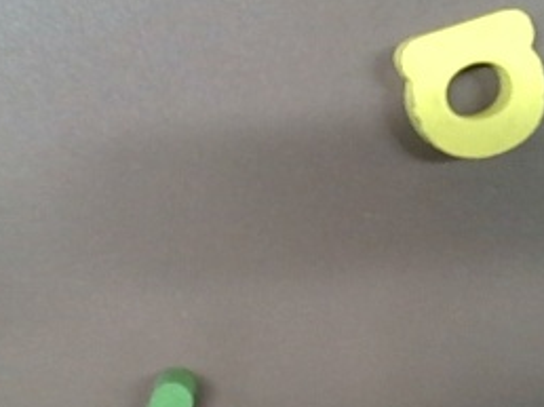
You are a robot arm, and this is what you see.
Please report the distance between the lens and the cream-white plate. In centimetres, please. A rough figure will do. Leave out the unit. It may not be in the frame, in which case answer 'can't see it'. can't see it
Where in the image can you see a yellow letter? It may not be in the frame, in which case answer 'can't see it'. (475, 87)
